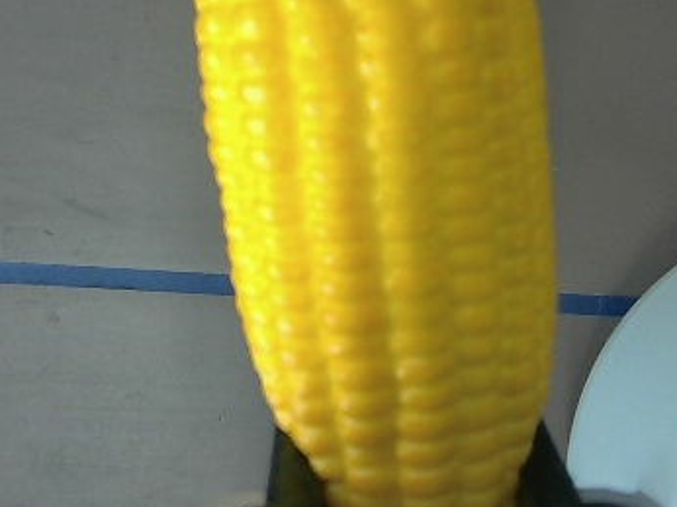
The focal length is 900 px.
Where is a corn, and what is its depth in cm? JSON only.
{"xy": [370, 40], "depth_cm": 11.3}
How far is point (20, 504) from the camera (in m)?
0.42
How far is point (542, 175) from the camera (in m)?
0.13
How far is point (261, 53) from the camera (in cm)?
11.5
